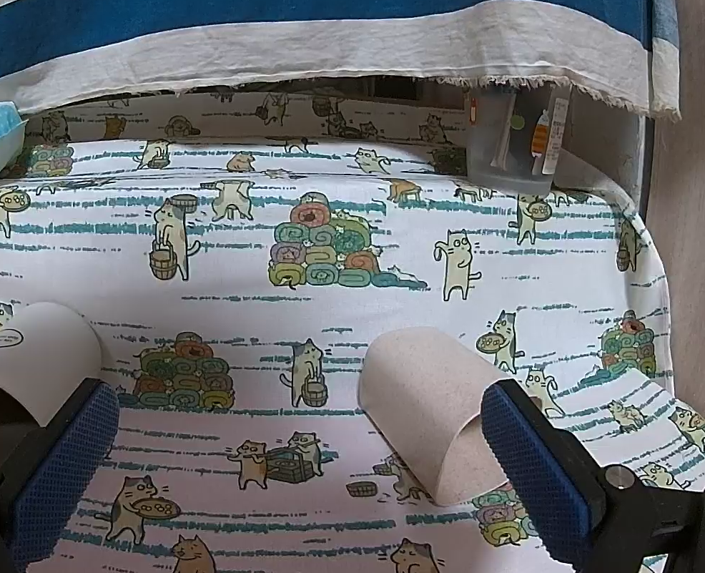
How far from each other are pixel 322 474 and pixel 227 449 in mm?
62

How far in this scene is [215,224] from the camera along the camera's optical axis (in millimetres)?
271

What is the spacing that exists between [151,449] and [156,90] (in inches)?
10.10

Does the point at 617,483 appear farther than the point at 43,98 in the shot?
No

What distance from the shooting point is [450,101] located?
44.5cm

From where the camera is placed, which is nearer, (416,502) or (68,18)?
(416,502)

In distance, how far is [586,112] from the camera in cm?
39.8

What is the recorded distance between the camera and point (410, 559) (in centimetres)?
18.6

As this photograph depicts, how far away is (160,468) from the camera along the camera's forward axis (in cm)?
22.7

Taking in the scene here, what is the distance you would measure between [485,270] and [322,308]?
126 millimetres

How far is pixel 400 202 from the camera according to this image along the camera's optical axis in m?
0.30

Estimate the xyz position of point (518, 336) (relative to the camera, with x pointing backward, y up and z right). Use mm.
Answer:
(-346, -43, 138)

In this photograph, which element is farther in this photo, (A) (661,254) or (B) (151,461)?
(A) (661,254)

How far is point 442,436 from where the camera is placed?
0.21 metres

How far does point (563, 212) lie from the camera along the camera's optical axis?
0.34 metres

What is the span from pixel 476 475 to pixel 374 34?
0.998ft

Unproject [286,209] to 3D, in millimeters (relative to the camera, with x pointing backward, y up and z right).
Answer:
(-279, 50, -43)

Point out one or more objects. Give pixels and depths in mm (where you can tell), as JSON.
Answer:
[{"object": "beige cup", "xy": [437, 416], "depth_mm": 216}, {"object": "white cup", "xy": [15, 380], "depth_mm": 168}, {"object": "clear container", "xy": [515, 152]}]
